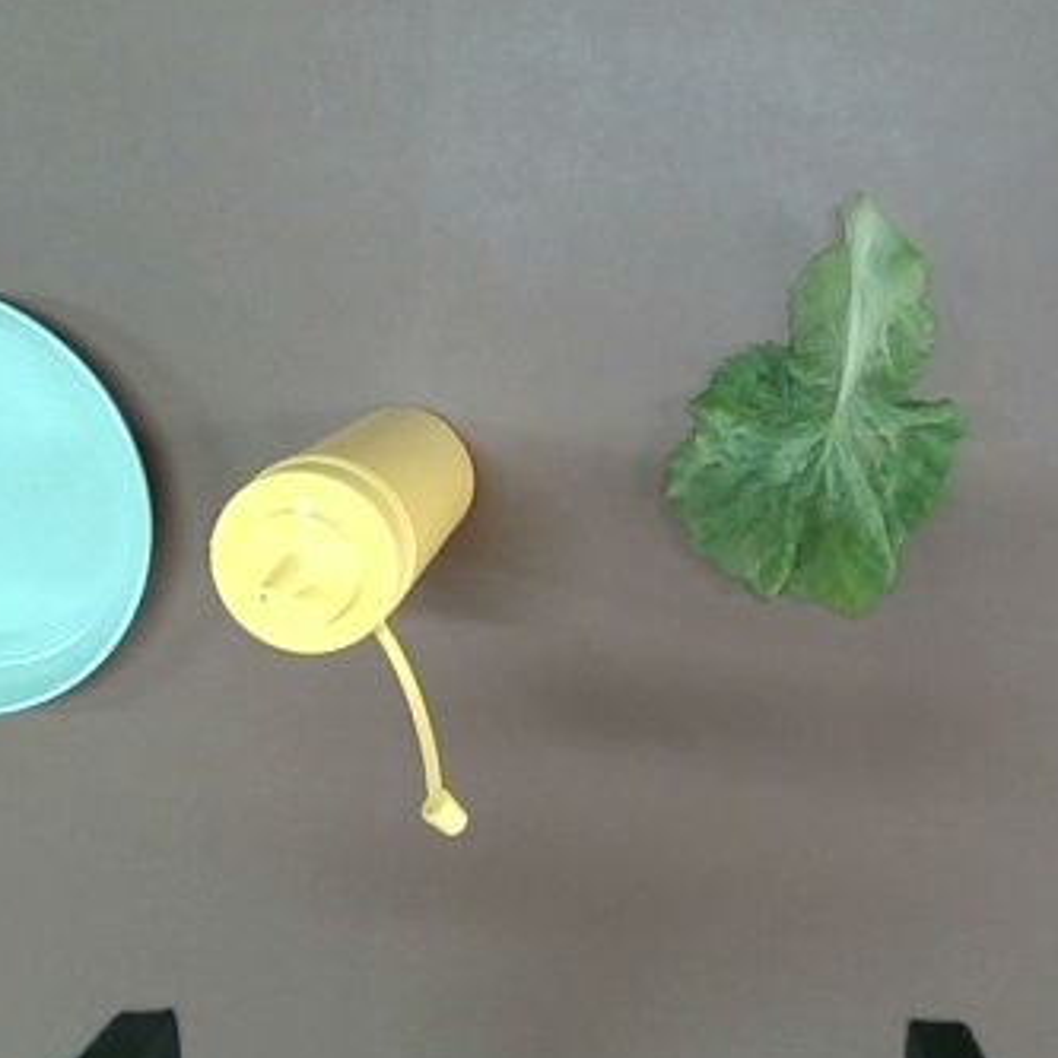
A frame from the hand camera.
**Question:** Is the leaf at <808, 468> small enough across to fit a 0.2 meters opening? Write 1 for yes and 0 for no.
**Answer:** 1

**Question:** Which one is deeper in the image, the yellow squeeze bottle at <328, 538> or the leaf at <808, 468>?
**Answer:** leaf

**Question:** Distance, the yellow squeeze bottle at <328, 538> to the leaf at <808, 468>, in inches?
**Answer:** 8.9

